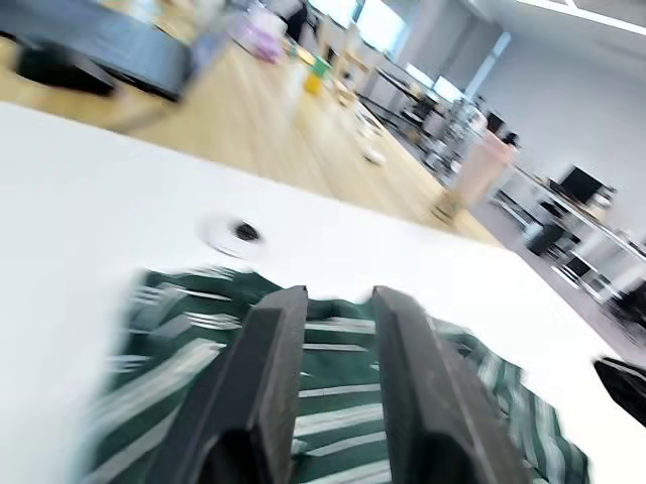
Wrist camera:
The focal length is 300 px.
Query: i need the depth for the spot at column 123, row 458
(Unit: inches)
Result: Estimated at 5.4 in.
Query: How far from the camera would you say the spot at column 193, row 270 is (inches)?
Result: Looks like 8.9 in.
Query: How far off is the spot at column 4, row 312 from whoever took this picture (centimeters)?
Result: Its depth is about 15.3 cm.
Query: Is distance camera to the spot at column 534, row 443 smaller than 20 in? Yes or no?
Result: yes
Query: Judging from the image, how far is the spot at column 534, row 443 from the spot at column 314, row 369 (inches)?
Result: I'd say 8.3 in.
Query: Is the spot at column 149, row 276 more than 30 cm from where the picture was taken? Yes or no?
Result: no
